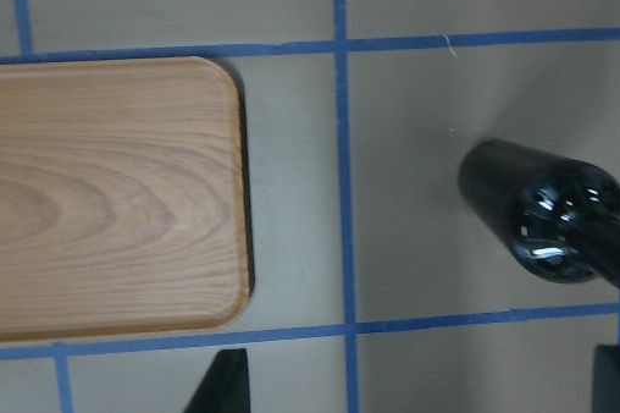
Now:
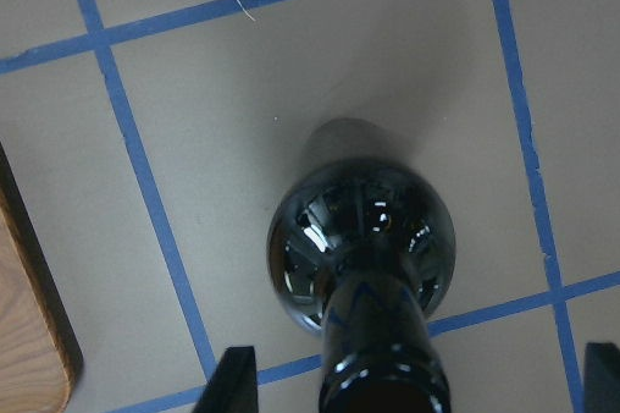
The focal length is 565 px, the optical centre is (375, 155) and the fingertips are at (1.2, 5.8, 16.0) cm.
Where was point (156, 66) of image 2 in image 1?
[376, 74]
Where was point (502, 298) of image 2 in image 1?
[580, 301]
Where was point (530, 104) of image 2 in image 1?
out of view
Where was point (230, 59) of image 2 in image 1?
[430, 80]
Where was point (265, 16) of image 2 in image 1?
[463, 54]
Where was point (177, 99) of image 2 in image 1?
[384, 101]
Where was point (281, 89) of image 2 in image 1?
[459, 109]
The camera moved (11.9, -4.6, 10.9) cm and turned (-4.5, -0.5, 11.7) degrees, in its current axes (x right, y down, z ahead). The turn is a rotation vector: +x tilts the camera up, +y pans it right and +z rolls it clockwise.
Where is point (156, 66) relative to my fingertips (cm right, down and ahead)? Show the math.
Same point in image 1: (376, 74)
Lens distortion: small
Without the rotation = (376, 74) rotated by (4.5, 0.5, -11.7) degrees = (360, 29)
Disparity in x = 360 − 156 = 204 px
Pixels from centre = 360 − 375 = -15 px
Depth = (focal length × move right − pixels from centre × move ahead) / disparity = (565 × 11.9 − (-15) × 10.9) / 204 = (6723.5 − (-163.5)) / 204 = 6887 / 204 = 33.8 cm
Right of the camera = (x − centre x) × depth / focal length = (156 − 375) × 33.8 / 565 = -13.1 cm
Down from the camera = (y − centre y) × depth / focal length = (66 − 155) × 33.8 / 565 = -5.3 cm
Offset = (right, down, depth) − fingertips = (-13.1, -5.3, 33.8) − (1.2, 5.8, 16.0) = (-14.3, -11.1, 17.8) cm
Would closing now pinch that exact spot? no
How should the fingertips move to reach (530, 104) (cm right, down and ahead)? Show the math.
Same point in image 1: out of view, so can't triangulate
Depth ≈ 36.1 cm
Right of the camera = (x − centre x) × depth / focal length = (530 − 375) × 36.1 / 565 = 9.9 cm
Down from the camera = (y − centre y) × depth / focal length = (104 − 155) × 36.1 / 565 = -3.3 cm
Offset = (right, down, depth) − fingertips = (9.9, -3.3, 36.1) − (1.2, 5.8, 16.0) = (8.7, -9.1, 20.1) cm
Would closing now pinch that exact spot? no
